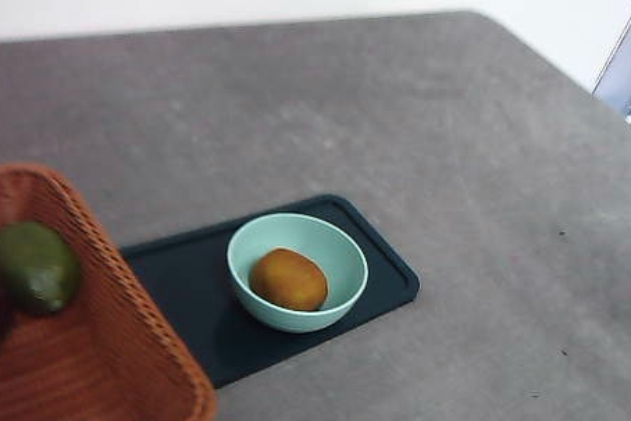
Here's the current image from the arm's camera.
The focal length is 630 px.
> Which sits closer to the camera, the brownish-orange fruit at pixel (x=289, y=279) or the wicker basket at pixel (x=29, y=400), in this frame?
The wicker basket is closest.
> The brownish-orange fruit at pixel (x=289, y=279) — how wide is it in reality? No need to be exact.
That'd be about 7 cm.
> Find the real distance, not the image one, between the wicker basket at pixel (x=29, y=400) and the dark flat plate at pixel (x=189, y=291). No need to be exact.
Around 16 cm, point to point.
